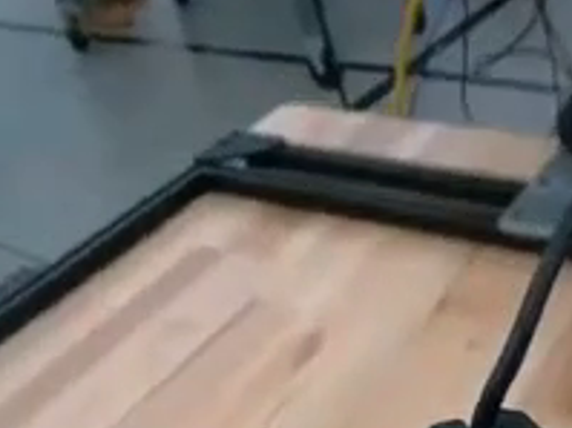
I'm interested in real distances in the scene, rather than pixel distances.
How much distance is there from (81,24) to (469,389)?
341.8 centimetres

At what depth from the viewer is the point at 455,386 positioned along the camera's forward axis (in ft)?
1.850

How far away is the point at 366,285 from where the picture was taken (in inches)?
26.57

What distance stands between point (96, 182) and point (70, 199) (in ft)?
0.340

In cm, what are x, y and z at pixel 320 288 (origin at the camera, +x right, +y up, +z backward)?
(2.6, -5.5, -68.1)

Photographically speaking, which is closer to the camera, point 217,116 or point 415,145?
point 415,145

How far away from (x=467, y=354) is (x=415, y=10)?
683mm

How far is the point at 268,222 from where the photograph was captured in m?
0.777

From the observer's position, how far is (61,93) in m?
3.361

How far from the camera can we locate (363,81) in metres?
3.054

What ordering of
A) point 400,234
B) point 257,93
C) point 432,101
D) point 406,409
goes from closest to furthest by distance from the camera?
point 406,409
point 400,234
point 432,101
point 257,93

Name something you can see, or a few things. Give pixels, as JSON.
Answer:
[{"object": "free wire", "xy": [498, 392]}]

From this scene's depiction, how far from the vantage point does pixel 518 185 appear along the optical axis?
0.732m

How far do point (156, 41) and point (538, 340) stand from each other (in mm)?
3269

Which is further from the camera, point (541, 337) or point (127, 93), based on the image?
point (127, 93)

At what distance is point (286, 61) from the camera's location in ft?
11.019

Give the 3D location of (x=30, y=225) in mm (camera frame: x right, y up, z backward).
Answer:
(-665, -36, -2538)

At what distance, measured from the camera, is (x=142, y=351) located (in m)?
0.650
